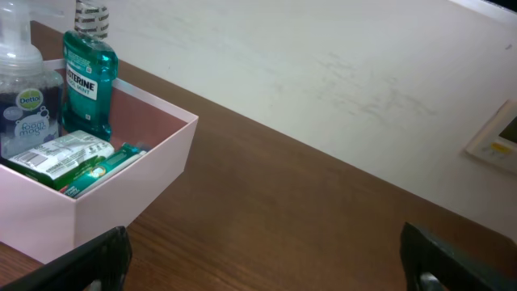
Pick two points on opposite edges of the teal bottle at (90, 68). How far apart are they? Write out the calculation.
Actual size: about 12.2 cm
Edges: (89, 132), (91, 34)
Size in the image = sqrt((91 - 89)^2 + (132 - 34)^2) = 98 px
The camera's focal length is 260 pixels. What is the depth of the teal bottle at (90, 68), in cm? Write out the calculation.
Depth = focal length * actual size / size in the image = 260 * 12.2 / 98 = 32.4 cm
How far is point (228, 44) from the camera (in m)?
0.583
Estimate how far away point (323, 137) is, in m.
0.618
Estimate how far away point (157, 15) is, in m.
0.595
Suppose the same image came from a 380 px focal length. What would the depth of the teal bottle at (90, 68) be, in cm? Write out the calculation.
Depth = focal length * actual size / size in the image = 380 * 12.2 / 98 = 47.3 cm
